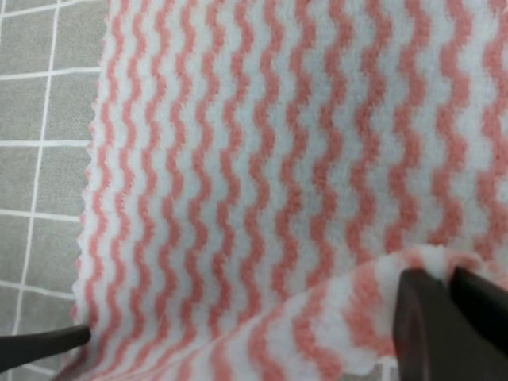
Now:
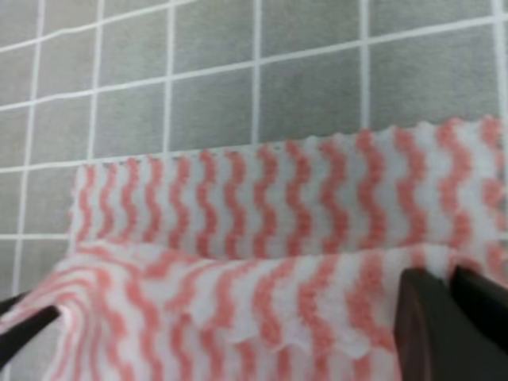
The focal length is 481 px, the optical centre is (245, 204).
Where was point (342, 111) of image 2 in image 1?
out of view
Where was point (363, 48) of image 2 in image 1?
out of view
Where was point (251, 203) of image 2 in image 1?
[291, 18]
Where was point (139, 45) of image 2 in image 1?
out of view
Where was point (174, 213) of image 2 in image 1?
[210, 36]
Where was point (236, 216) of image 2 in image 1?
[275, 33]
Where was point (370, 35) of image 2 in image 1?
out of view
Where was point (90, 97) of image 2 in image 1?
out of view
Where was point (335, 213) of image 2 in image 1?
[380, 21]
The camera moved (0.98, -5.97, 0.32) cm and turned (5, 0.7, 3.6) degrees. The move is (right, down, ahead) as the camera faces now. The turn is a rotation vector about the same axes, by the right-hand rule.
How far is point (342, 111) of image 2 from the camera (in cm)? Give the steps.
Match in image 1: out of view, so can't triangulate
Depth ≈ 19.3 cm
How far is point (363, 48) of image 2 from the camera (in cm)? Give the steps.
Match in image 1: out of view, so can't triangulate
Depth ≈ 19.3 cm
